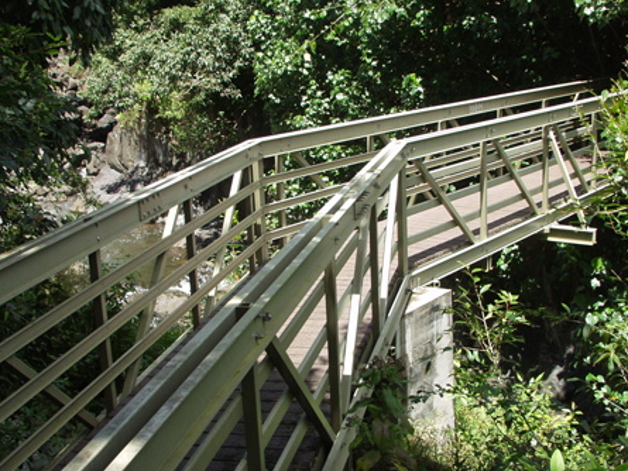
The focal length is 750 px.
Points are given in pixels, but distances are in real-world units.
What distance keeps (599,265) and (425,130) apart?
5829 millimetres

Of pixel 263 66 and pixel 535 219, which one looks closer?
pixel 535 219

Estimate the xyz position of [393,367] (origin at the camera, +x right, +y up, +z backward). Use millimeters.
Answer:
(402, -671, -3796)

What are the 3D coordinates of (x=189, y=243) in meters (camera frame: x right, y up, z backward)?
(-0.83, -0.05, -5.03)

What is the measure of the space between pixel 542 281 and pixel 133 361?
773 cm

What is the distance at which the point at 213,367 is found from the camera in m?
2.02

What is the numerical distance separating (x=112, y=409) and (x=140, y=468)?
7.56ft

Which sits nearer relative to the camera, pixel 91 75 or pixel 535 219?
pixel 535 219

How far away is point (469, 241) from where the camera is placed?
639 centimetres

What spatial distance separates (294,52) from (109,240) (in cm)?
1002

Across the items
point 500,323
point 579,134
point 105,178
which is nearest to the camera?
point 500,323

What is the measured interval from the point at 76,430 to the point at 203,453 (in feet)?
9.42

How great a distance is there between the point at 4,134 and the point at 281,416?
258cm

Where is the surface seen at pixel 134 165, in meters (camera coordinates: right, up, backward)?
(-4.86, 1.89, -20.66)

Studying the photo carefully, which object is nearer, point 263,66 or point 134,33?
point 263,66

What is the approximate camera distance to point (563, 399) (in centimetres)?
1026

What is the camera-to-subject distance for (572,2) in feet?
34.4

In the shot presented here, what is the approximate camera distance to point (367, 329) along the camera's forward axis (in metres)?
4.45

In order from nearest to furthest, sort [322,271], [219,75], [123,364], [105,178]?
1. [322,271]
2. [123,364]
3. [219,75]
4. [105,178]

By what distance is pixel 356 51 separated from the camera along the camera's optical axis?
42.2ft

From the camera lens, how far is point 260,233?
5799mm

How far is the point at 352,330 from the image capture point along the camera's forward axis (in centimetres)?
367

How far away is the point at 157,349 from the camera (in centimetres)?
642
